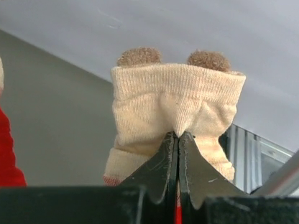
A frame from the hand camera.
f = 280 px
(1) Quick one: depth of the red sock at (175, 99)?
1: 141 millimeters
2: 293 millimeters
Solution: 1
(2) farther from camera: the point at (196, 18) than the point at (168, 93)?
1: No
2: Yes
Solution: 2
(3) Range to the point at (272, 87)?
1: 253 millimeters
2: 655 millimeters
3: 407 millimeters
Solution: 2
